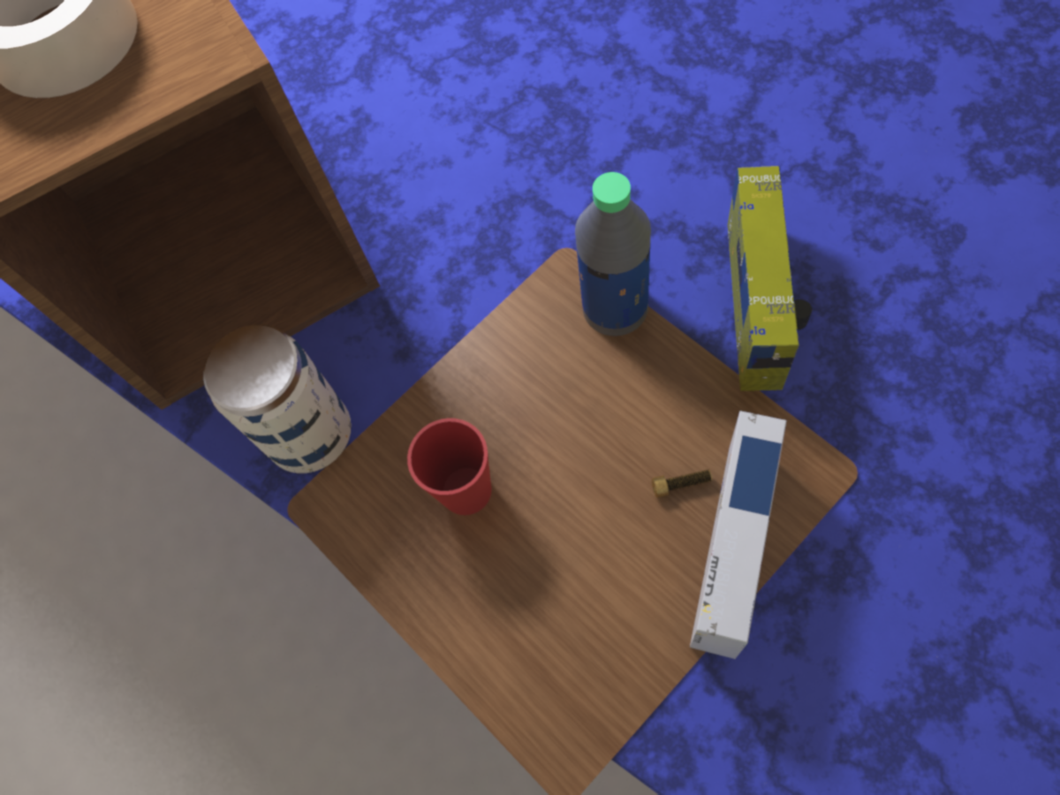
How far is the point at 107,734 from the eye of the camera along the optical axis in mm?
1689

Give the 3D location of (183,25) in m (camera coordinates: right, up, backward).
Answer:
(-0.261, 0.280, -0.671)

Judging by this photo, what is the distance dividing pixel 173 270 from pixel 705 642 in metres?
0.662

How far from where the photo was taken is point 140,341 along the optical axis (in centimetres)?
92.2

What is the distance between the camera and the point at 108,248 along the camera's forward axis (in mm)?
975

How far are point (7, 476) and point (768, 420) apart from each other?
1.794 m

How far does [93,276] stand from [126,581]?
110.6 centimetres

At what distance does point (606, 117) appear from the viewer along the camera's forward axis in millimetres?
991

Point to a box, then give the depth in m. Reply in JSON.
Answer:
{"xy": [761, 280], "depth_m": 0.781}

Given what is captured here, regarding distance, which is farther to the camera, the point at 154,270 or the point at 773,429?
the point at 154,270

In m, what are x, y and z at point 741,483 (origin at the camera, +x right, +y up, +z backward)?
(0.169, -0.069, -0.714)

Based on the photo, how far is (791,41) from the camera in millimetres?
1008

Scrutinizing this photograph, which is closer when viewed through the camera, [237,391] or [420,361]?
[237,391]

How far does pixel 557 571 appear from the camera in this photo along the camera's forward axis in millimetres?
790

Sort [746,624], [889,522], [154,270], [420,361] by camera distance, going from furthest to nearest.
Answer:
[154,270]
[420,361]
[889,522]
[746,624]

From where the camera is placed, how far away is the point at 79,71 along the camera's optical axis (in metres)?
0.643

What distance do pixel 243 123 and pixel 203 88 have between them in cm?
40.7

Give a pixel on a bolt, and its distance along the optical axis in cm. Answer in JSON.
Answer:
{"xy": [678, 482], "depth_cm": 79.7}

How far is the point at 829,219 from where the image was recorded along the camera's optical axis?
2.983ft
